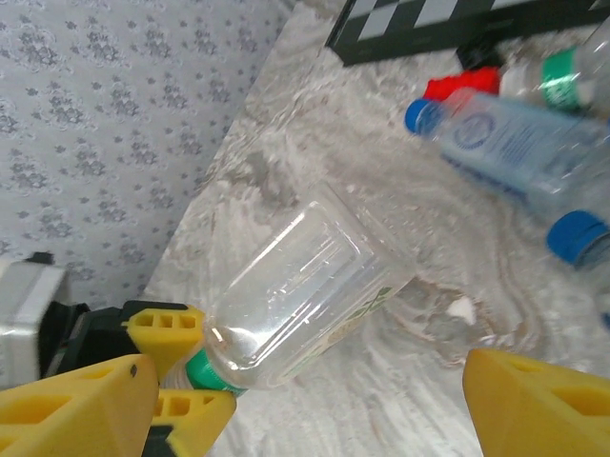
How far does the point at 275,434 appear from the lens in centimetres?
34.2

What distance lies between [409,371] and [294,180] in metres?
0.279

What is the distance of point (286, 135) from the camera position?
1.753 feet

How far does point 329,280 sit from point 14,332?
0.129m

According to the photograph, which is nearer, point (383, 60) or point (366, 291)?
point (366, 291)

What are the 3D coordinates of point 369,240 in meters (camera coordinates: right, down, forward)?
(0.026, 0.005, 0.155)

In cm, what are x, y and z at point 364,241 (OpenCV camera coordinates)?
(2.4, 0.5, 15.6)

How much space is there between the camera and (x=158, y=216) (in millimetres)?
693

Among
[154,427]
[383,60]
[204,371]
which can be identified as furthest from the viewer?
[383,60]

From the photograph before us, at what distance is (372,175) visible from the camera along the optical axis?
1.276 feet

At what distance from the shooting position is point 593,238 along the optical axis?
0.650 feet

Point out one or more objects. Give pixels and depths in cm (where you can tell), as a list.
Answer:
- clear bottle (305,290)
- blue-labelled bottle (519,143): 23.1 cm
- small red block (462,84)

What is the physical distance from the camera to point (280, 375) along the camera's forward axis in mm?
181

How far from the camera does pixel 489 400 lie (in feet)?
0.269

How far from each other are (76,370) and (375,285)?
4.40 inches

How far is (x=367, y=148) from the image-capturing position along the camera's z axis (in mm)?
410

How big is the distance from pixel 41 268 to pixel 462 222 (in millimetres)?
281

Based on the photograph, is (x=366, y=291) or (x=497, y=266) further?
(x=497, y=266)
